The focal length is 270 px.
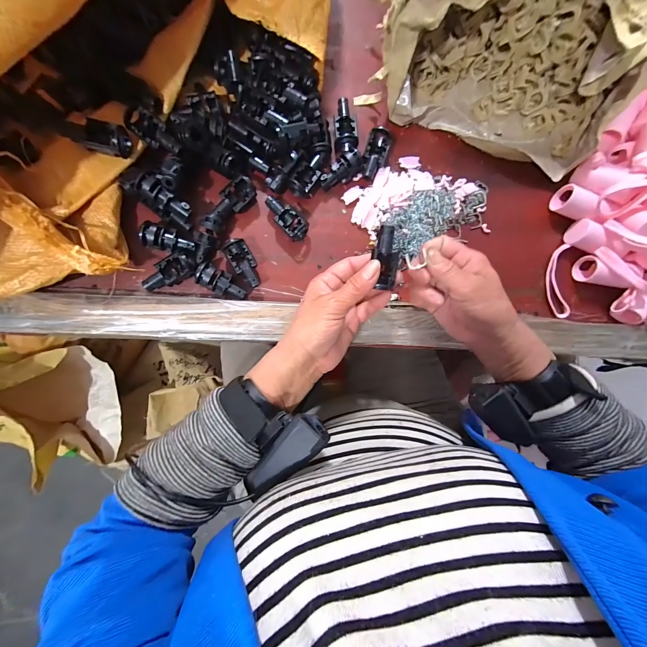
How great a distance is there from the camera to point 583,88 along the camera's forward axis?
11.57 inches

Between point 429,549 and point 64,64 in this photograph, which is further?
point 64,64

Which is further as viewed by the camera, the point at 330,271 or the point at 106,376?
the point at 106,376

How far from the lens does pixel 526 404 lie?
10.20 inches

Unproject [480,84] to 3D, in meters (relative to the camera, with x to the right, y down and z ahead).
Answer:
(0.194, -0.295, 0.336)

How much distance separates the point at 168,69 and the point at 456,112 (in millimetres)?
313

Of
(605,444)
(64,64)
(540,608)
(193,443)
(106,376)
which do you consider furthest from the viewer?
(106,376)

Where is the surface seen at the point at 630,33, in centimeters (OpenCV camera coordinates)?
(28.2, -26.7, 25.0)

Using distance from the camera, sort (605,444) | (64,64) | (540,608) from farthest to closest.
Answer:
(64,64) → (605,444) → (540,608)

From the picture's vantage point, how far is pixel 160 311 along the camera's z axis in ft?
0.938

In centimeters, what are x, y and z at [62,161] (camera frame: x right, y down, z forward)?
(-25.4, -15.8, 26.5)

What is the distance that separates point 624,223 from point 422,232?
227 millimetres

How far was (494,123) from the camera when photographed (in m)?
0.336

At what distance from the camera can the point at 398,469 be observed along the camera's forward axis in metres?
0.188

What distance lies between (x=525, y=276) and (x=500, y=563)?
1.061 feet

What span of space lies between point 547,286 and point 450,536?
1.099 ft

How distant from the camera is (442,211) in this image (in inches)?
12.75

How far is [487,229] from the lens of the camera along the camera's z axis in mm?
337

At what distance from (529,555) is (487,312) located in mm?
163

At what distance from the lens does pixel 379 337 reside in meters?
0.311

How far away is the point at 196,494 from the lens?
0.677 ft

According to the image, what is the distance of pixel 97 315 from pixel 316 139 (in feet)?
0.971
